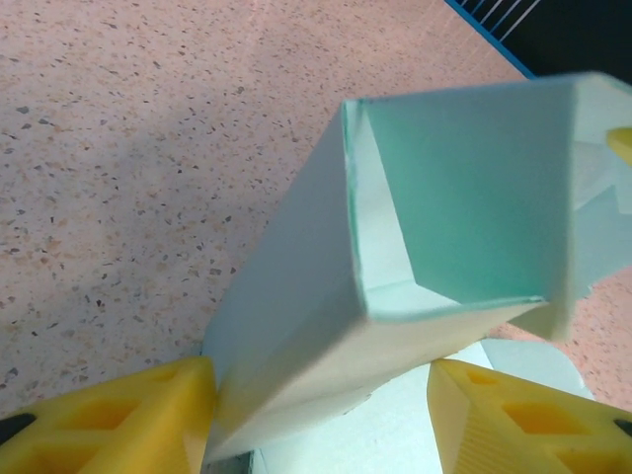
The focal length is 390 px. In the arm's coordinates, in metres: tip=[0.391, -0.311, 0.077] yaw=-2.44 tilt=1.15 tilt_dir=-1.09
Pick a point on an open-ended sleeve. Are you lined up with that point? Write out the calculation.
Open-ended sleeve: at (444, 197)
Spot straight below the gripper: (321, 377)
Error right in the image ≈ 0.002 m
Error up in the image ≈ 0.021 m
Image right, in the arm's axes = (cos(yaw), sin(yaw)) = (cos(-2.44), sin(-2.44)) = (-0.764, -0.645)
Image up, in the arm's axes = (-sin(yaw), cos(yaw)) = (0.645, -0.764)
Move = error right × image right + error up × image up = 0.002 × (-0.764, -0.645) + 0.021 × (0.645, -0.764) = (0.012, -0.017) m
Goal = tip + move = (0.391, -0.311) + (0.012, -0.017) = (0.403, -0.328) m
Length of the move = √(0.012² + (-0.017)²) = 0.021 m
Lined up (within 0.02 m)? 0.021 ≥ 0.02, so no
